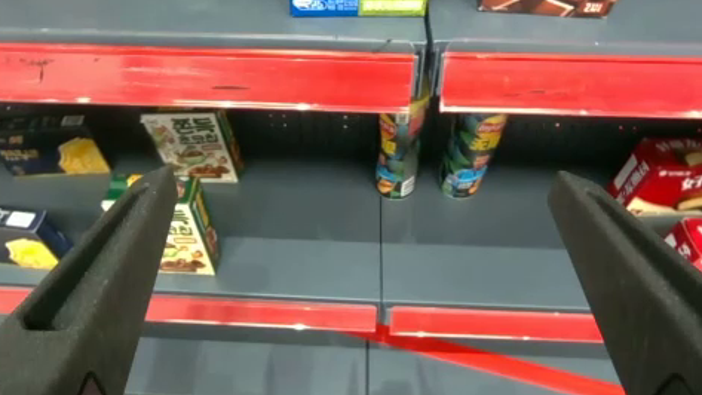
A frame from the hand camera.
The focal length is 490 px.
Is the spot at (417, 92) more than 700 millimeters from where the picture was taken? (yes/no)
No.

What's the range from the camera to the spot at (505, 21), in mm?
Estimated at 316 millimeters.

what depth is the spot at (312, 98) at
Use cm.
Looks like 31.6 centimeters.

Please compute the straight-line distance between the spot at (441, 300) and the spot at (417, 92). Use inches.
Best guess: 15.0 inches.

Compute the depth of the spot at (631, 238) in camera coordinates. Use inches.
Roughly 4.2 inches from the viewpoint.

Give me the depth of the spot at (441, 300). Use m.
Looks like 0.630 meters.

